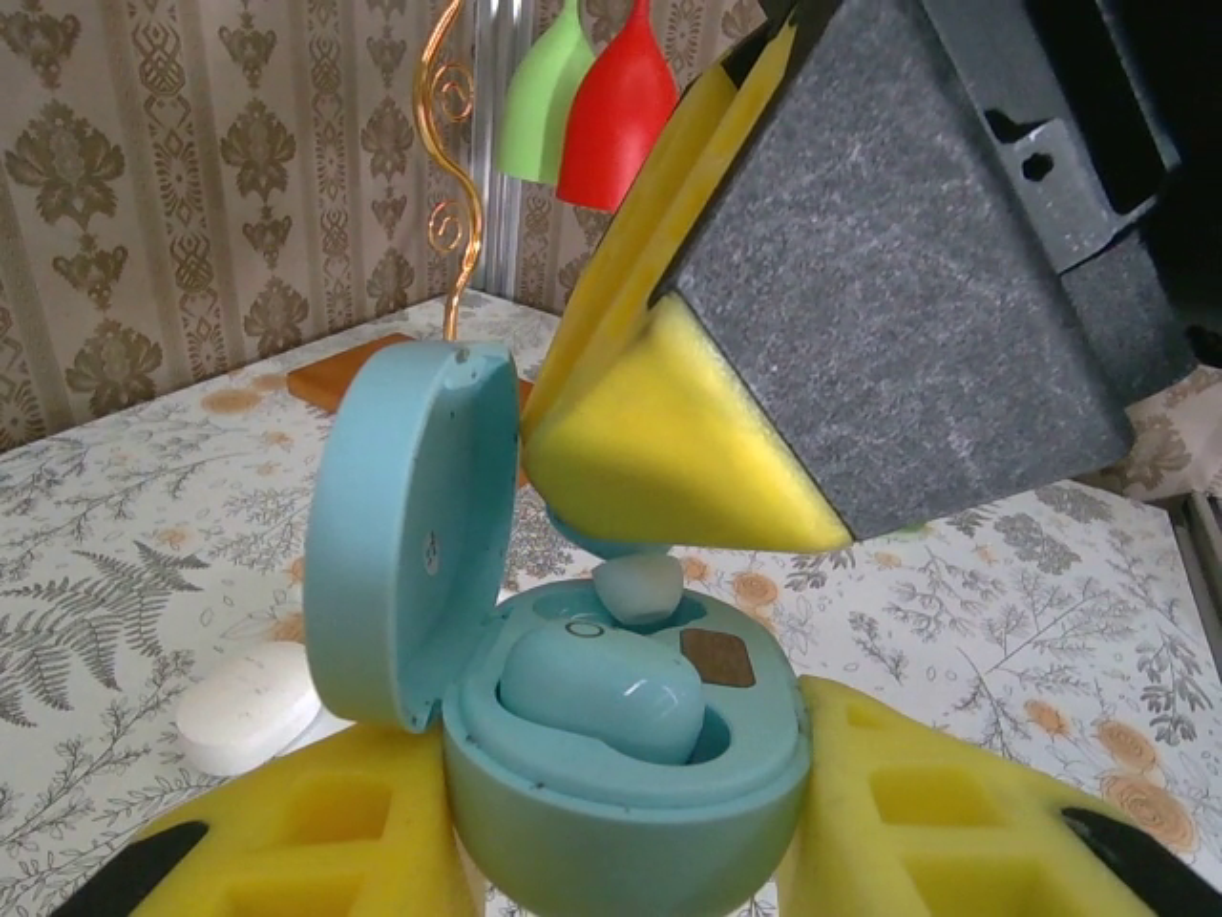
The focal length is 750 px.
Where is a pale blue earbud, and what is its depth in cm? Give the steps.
Position in the image: (592, 679)
Endpoints: (511, 651), (703, 719)
Size in the image = √((703 - 511)² + (719 - 651)²) = 204 px
True size ≈ 2.0 cm
Depth = focal length · true size / size in the image = 750 · 2.0 / 204 = 7.4 cm
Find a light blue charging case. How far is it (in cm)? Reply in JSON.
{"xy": [583, 830], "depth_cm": 6.2}
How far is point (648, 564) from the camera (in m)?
0.096
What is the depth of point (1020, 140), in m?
0.073
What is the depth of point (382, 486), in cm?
6.0
